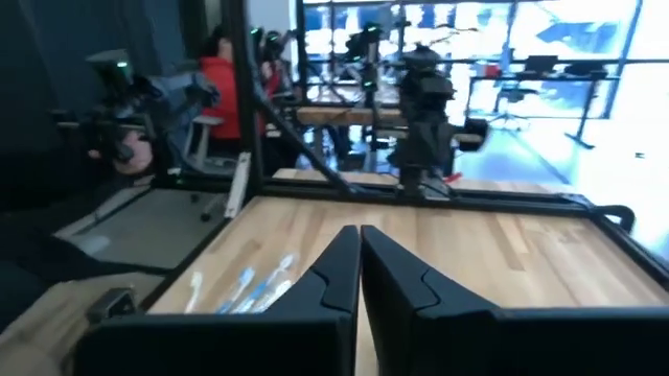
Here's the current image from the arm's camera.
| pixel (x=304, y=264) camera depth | 56 centimetres. |
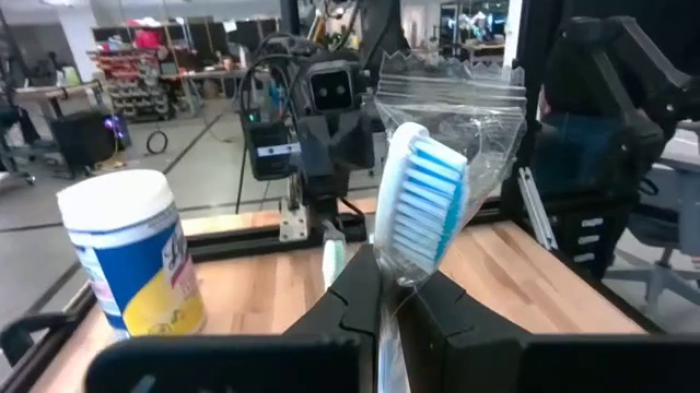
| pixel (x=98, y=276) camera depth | 40 centimetres. |
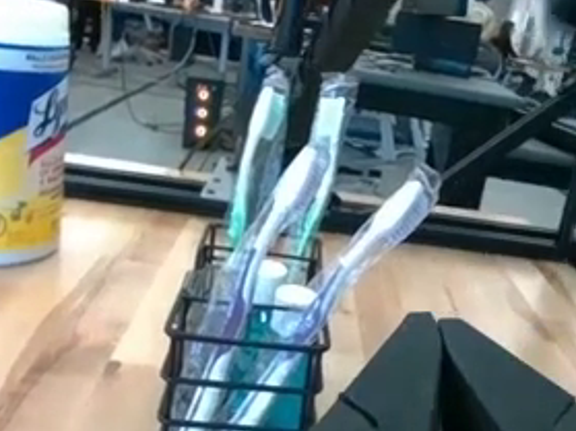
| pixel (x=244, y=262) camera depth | 35 centimetres. |
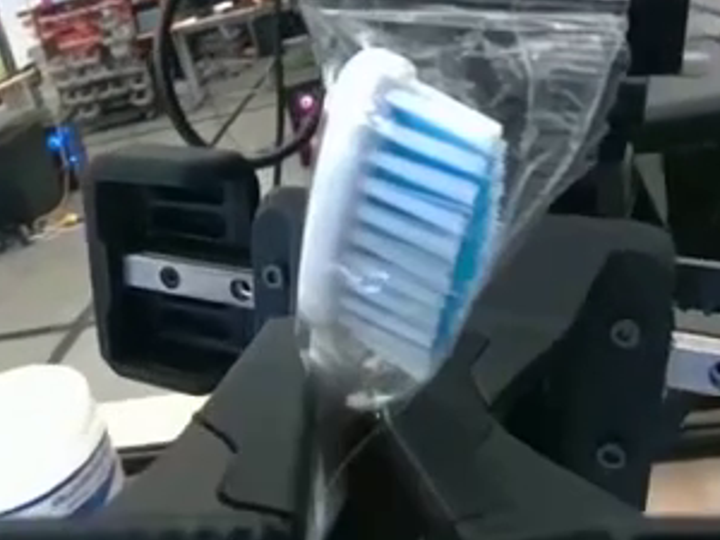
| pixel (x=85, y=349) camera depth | 304 centimetres. |
